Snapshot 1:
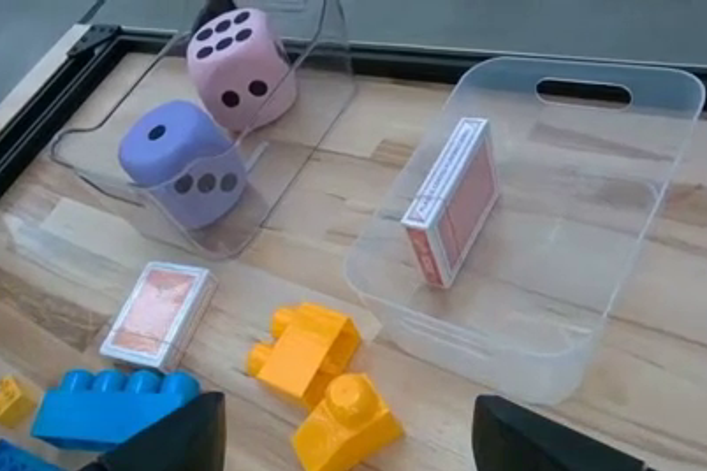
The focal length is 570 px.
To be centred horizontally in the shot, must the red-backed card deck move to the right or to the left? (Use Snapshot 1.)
Right.

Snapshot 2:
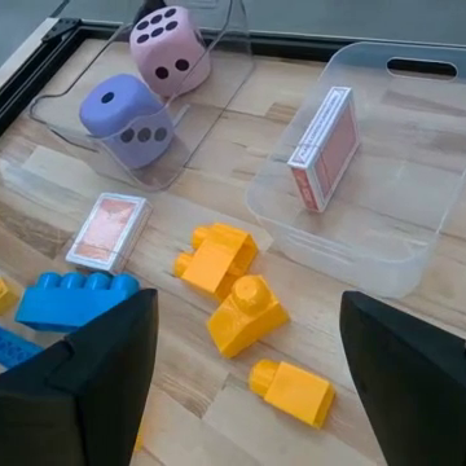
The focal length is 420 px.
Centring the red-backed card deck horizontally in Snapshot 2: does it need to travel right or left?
Right.

